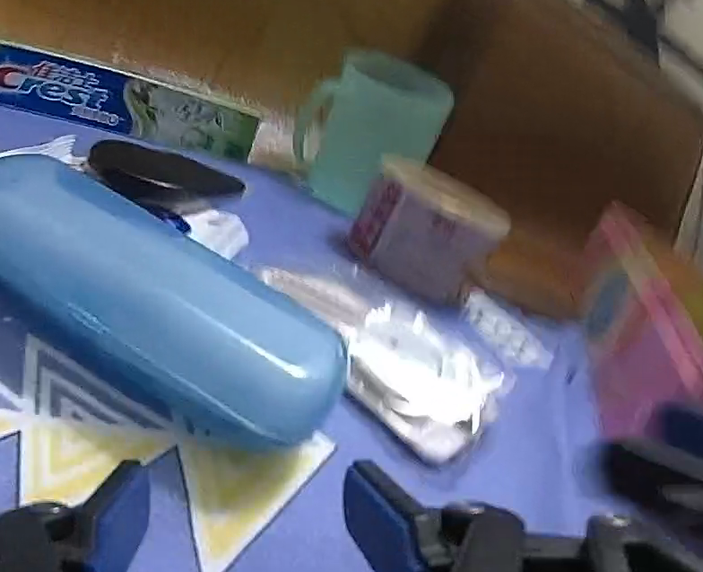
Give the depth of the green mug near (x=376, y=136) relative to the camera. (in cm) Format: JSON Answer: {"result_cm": 43.0}
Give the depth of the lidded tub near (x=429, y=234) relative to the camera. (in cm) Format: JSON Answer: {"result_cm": 35.5}
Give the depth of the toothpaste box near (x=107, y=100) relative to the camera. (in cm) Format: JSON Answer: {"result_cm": 38.5}
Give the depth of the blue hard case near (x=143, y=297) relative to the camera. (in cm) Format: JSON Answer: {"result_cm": 18.4}
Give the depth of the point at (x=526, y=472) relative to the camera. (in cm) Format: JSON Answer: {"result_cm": 25.3}
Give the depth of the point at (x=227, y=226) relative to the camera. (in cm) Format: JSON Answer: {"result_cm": 29.2}
